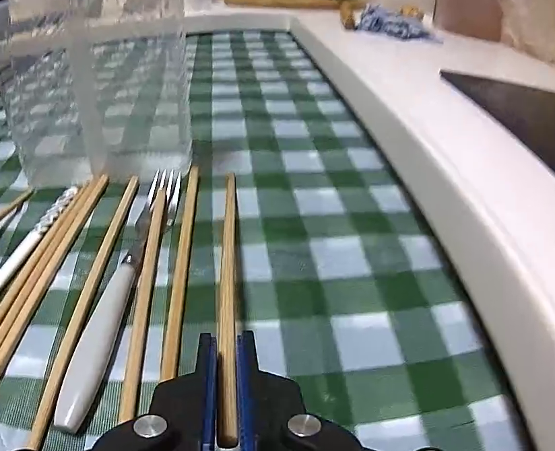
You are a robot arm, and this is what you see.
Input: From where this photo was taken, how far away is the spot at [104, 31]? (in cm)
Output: 23.5 cm.
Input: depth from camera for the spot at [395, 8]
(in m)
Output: 0.794 m.
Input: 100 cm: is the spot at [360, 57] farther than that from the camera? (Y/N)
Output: N.
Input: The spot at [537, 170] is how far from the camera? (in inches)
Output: 9.5 in.
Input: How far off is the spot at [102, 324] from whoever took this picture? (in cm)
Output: 18.1 cm.
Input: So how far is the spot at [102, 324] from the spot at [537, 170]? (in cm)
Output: 28.2 cm.
